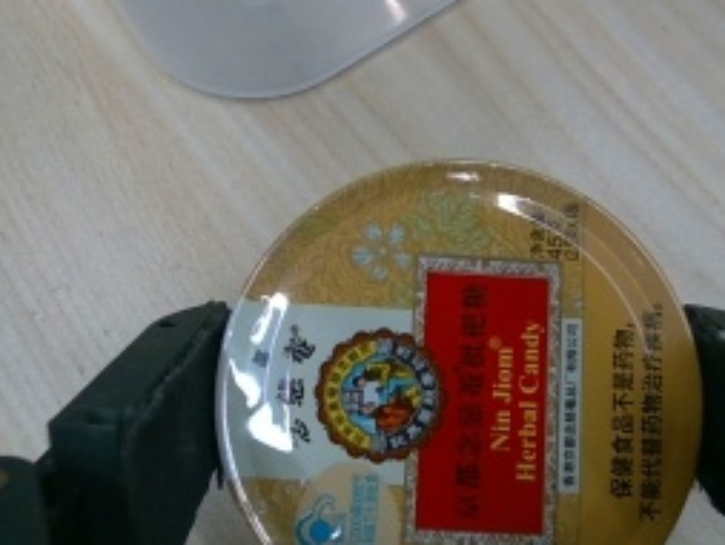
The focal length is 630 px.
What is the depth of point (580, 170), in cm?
12.8
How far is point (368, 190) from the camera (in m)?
0.079
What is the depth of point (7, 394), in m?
0.113
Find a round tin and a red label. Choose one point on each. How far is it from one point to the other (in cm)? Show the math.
Round tin: pixel (459, 391), depth ≈ 7.8 cm
Red label: pixel (479, 483), depth ≈ 7.7 cm
Offset across the image ≈ 1.2 cm
Depth offset = 7.8 - 7.7 = 0.1 cm
Distance = sqrt(offset across the image^2 + depth offset^2) = sqrt(1.2^2 + 0.1^2) = 1.2 cm
